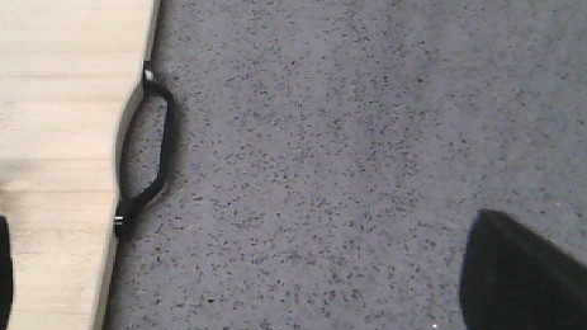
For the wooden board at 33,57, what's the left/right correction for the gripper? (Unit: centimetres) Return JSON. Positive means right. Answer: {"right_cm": -12.7}
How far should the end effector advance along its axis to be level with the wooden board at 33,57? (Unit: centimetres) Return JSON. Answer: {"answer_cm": 26.5}
